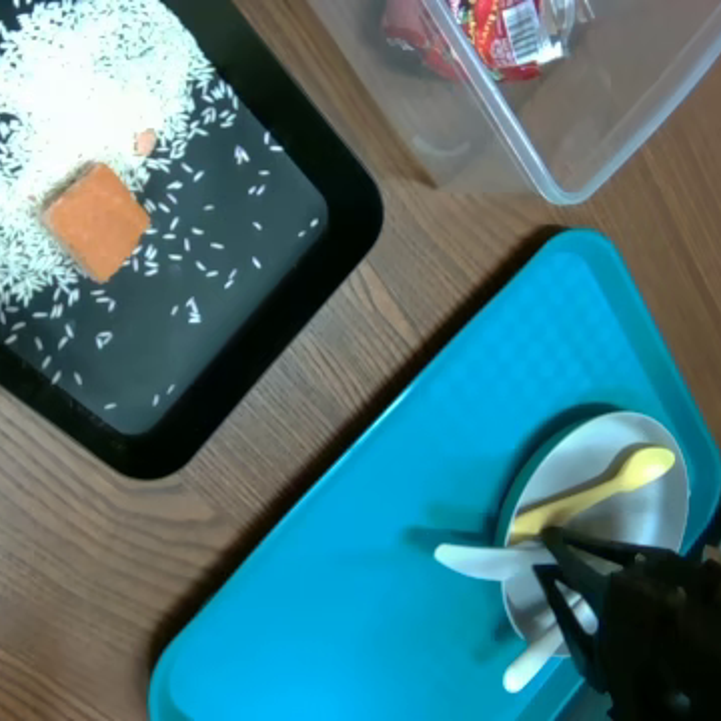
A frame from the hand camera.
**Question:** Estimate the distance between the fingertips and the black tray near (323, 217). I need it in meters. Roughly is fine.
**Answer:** 0.28

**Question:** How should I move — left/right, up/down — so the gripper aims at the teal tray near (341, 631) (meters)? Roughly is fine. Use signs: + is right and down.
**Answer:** (+0.03, +0.26)

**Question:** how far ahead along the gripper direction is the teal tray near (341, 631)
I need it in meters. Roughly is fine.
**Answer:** 0.22

